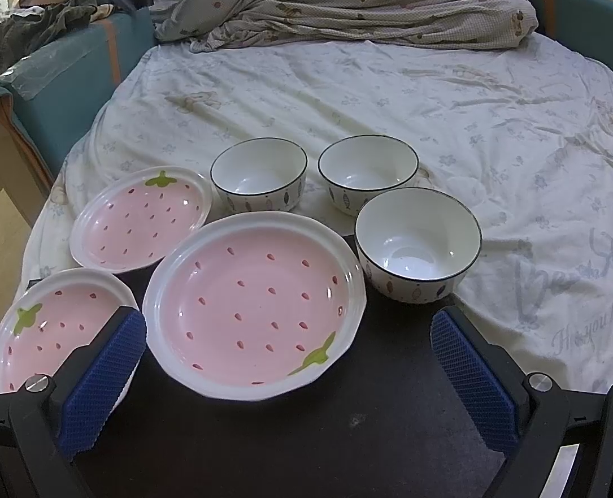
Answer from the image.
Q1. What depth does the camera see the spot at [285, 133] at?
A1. 51.2 cm

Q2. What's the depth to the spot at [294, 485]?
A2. 21.2 cm

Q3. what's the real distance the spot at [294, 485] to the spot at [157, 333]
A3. 17.0 cm

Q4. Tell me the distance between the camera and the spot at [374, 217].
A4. 32.0 cm

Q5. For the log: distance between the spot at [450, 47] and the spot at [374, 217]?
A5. 71.5 cm

